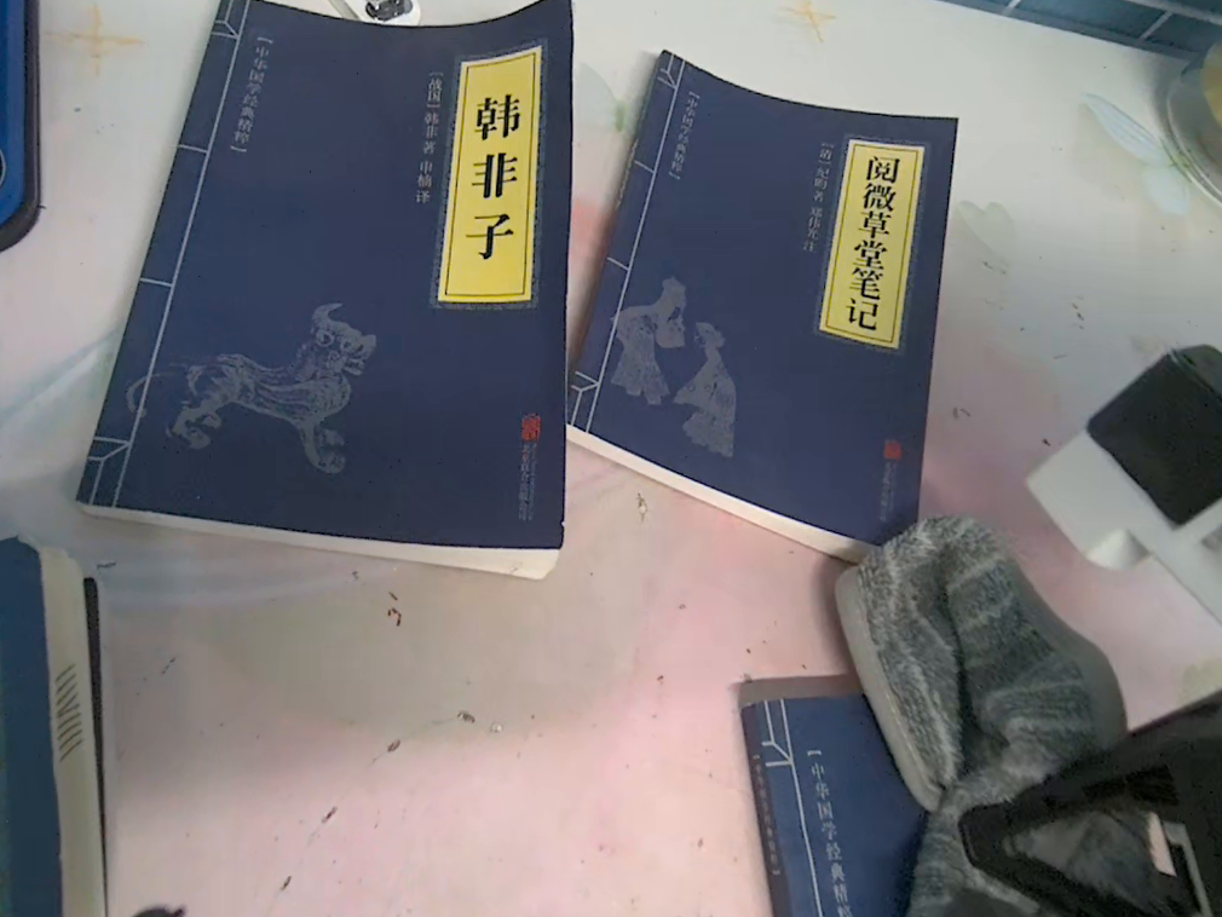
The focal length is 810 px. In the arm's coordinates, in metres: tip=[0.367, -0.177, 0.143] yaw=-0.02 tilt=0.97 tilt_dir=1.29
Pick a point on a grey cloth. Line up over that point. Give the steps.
Grey cloth: pixel (995, 692)
Where the gripper would land: (393, 894)
Error right in the picture ~ 0.174 m
Error up in the picture ~ 0.049 m
Picture right, in the arm's axes = (cos(yaw), sin(yaw)) = (cos(-0.02), sin(-0.02)) = (1.000, -0.020)
Picture up, in the arm's axes = (-sin(yaw), cos(yaw)) = (0.020, 1.000)
Move = error right * picture right + error up * picture up = 0.174 * (1.000, -0.020) + 0.049 * (0.020, 1.000) = (0.175, 0.046) m
Goal = tip + move = (0.367, -0.177) + (0.175, 0.046) = (0.542, -0.131) m
Distance to move = sqrt(0.175**2 + 0.046**2) = 0.181 m
Already lined up (within 0.02 m)? 0.181 >= 0.02, so no
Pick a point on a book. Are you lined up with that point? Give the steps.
Book: pixel (333, 405)
Where the gripper would land: (393, 894)
Error right in the picture ~ -0.030 m
Error up in the picture ~ 0.119 m
Picture right, in the arm's axes = (cos(yaw), sin(yaw)) = (cos(-0.02), sin(-0.02)) = (1.000, -0.020)
Picture up, in the arm's axes = (-sin(yaw), cos(yaw)) = (0.020, 1.000)
Move = error right * picture right + error up * picture up = -0.030 * (1.000, -0.020) + 0.119 * (0.020, 1.000) = (-0.028, 0.120) m
Goal = tip + move = (0.367, -0.177) + (-0.028, 0.120) = (0.339, -0.057) m
Distance to move = sqrt((-0.028)**2 + 0.120**2) = 0.123 m
Lined up (within 0.02 m)? 0.123 >= 0.02, so no
